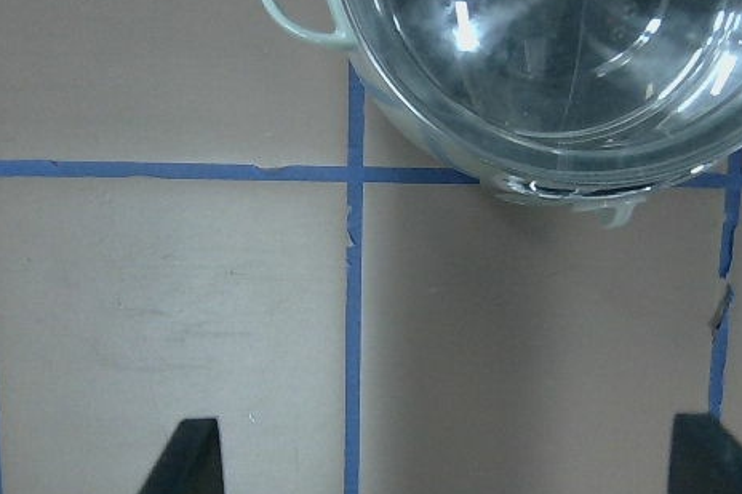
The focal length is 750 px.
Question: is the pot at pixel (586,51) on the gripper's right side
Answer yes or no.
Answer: Yes.

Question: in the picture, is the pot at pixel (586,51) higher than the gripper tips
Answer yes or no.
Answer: Yes.

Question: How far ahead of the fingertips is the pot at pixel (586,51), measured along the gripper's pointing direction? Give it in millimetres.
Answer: Roughly 269 mm.

